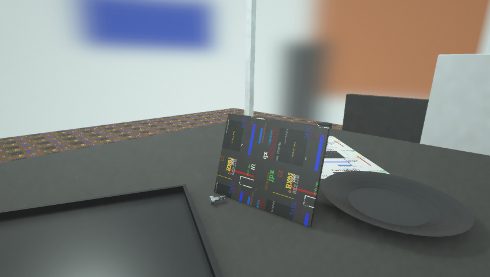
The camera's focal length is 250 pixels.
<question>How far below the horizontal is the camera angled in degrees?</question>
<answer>15°</answer>
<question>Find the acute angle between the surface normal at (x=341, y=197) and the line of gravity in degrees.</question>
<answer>23°</answer>
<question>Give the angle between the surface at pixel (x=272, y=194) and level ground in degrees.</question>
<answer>73°</answer>
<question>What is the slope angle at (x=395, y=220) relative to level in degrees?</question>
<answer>1°</answer>
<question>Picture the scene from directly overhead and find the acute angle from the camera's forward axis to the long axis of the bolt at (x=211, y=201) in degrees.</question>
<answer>63°</answer>
